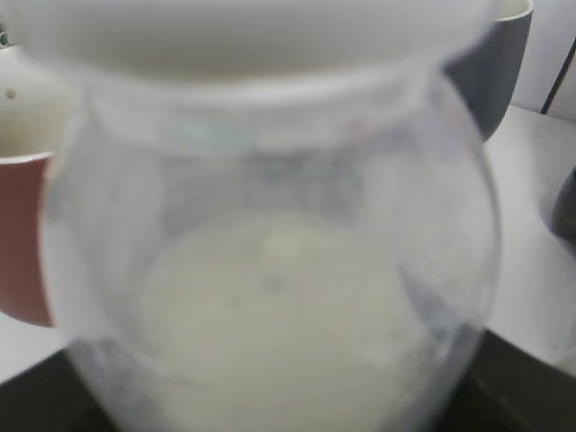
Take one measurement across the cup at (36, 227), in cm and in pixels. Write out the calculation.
Physical span ~ 9.8 cm
Opposite edges: (36, 67), (36, 323)
Span in the image = 323 - 67 = 256 px
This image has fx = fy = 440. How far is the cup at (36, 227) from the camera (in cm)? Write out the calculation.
Depth = focal length * physical span / span in the image = 440 * 9.8 / 256 = 16.8 cm
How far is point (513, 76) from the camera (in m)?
0.243
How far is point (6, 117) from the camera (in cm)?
17.7
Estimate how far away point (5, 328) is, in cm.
17.0
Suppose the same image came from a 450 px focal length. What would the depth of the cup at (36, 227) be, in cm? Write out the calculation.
Depth = focal length * physical span / span in the image = 450 * 9.8 / 256 = 17.2 cm
